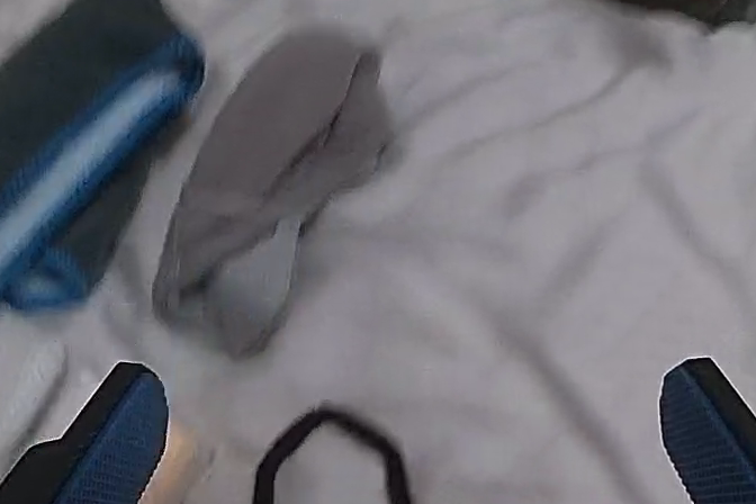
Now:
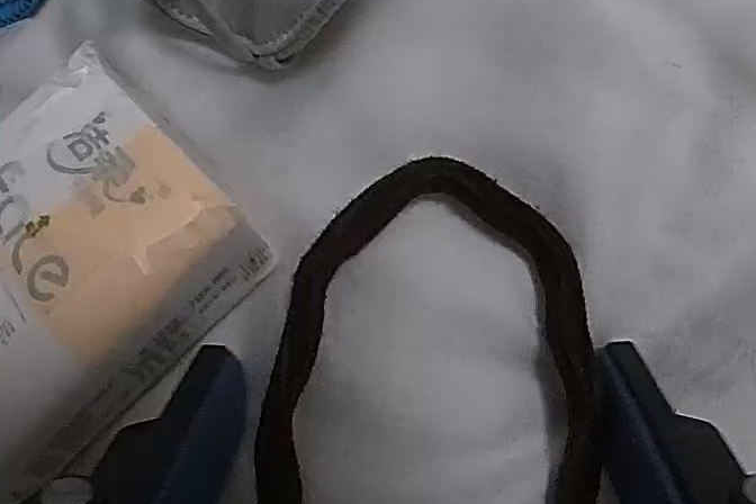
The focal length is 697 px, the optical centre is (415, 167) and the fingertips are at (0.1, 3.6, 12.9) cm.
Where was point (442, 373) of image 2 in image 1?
out of view
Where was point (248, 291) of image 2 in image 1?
[228, 482]
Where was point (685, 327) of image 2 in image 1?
[467, 491]
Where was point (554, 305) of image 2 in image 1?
[394, 483]
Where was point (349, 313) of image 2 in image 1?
[287, 489]
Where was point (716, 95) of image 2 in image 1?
[494, 353]
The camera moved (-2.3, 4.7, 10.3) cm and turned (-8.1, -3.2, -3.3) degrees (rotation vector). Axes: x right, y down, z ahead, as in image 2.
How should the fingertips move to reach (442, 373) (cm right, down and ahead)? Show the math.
In image 1: out of view, so can't triangulate
Estimated depth: about 10.9 cm
Right of the camera = (x - centre x) * depth / focal length = (442 - 415) * 10.9 / 697 = 0.4 cm
Down from the camera = (y - centre y) * depth / focal length = (373 - 167) * 10.9 / 697 = 3.2 cm
Offset = (right, down, depth) - fingertips = (0.4, 3.2, 10.9) - (0.1, 3.6, 12.9) = (0.3, -0.4, -2.0) cm
Would the fingertips close on that exact spot? yes
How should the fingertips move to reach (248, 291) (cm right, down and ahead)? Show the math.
In image 1: (228, 482)
Lens distortion: too large to triangulate
Estimated depth: about 11.6 cm
Right of the camera = (x - centre x) * depth / focal length = (248 - 415) * 11.6 / 697 = -2.8 cm
Down from the camera = (y - centre y) * depth / focal length = (291 - 167) * 11.6 / 697 = 2.1 cm
Offset = (right, down, depth) - fingertips = (-2.8, 2.1, 11.6) - (0.1, 3.6, 12.9) = (-2.9, -1.5, -1.3) cm
Would the fingertips close on that exact spot? maybe
